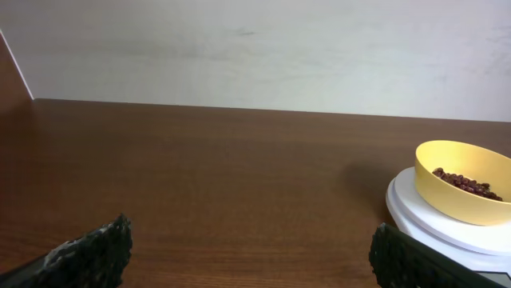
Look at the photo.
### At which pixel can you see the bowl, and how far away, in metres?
(468, 182), 0.330m

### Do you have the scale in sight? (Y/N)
Y.

